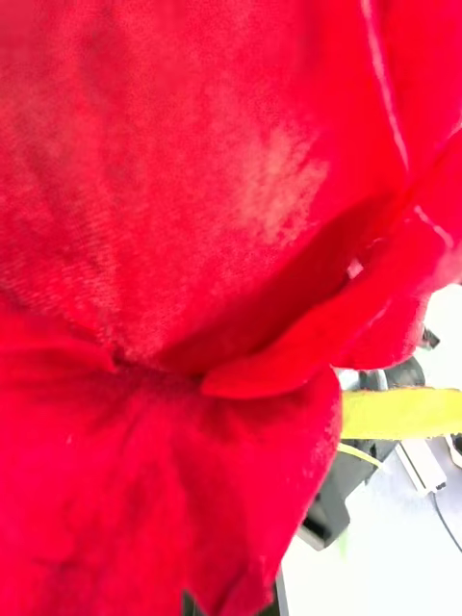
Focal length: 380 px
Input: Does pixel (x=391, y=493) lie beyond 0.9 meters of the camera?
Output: Yep
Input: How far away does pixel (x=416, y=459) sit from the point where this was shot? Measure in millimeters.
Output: About 1965 millimeters
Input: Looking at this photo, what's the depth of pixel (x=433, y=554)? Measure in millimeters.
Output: About 1751 millimeters
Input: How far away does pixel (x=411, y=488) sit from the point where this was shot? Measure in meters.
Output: About 1.913 meters
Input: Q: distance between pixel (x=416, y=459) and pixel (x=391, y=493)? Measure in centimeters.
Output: About 25.0 centimeters
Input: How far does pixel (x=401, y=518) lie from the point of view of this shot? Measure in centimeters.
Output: About 178.8 centimeters
